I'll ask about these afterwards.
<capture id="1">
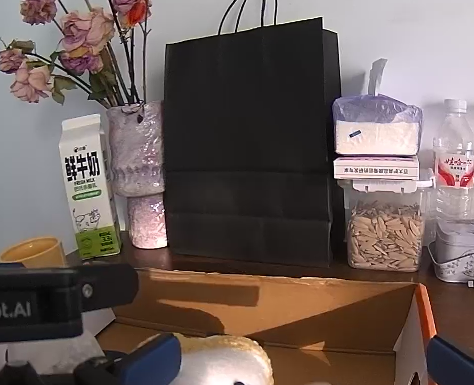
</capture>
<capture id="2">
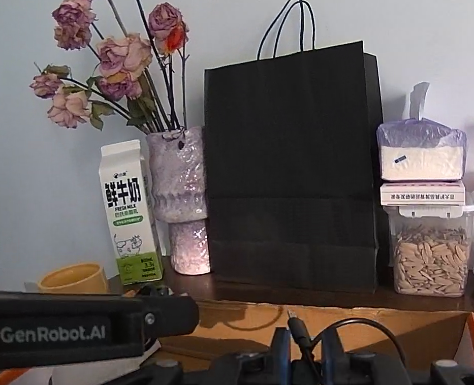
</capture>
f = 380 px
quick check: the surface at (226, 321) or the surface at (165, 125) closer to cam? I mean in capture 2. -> the surface at (226, 321)
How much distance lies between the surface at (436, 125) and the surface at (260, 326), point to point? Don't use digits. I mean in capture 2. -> twenty-nine centimetres
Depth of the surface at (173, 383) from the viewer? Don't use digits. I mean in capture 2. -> eight centimetres
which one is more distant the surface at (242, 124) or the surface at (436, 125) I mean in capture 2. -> the surface at (242, 124)
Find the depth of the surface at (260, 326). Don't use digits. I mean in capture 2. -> thirty-two centimetres
